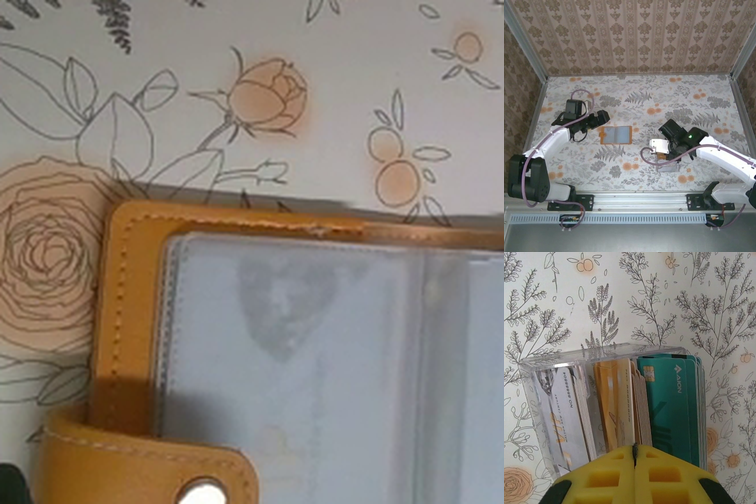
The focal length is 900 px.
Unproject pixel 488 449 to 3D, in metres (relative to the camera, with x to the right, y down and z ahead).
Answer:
(0.058, 0.049, 0.218)

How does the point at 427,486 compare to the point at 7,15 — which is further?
the point at 427,486

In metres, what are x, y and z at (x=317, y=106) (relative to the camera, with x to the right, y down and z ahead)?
(0.015, -0.034, 0.212)

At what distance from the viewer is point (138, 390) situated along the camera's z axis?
0.192m

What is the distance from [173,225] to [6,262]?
0.032 meters

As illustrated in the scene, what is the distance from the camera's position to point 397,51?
219 mm

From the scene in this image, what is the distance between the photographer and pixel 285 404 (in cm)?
20.0

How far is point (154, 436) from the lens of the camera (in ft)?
0.631

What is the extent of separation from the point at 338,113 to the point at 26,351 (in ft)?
0.280

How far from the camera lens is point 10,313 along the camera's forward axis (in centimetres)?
18.9

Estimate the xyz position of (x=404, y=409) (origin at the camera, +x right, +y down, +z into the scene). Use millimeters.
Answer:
(36, 37, 209)

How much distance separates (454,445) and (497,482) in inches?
0.67

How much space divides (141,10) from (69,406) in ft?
0.273

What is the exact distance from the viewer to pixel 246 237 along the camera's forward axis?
197 mm

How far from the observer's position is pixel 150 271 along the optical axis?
0.632 feet

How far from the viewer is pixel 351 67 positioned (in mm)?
215

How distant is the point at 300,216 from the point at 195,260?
27mm

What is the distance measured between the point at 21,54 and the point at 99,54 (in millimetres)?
15

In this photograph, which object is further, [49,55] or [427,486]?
[427,486]

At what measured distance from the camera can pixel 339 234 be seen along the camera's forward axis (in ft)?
0.686
